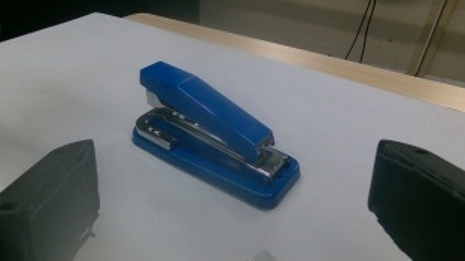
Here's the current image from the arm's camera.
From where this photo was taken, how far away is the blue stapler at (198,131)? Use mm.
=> Around 238 mm.
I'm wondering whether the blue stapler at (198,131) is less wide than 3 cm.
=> No.
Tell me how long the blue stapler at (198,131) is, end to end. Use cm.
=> Around 13.0 cm.
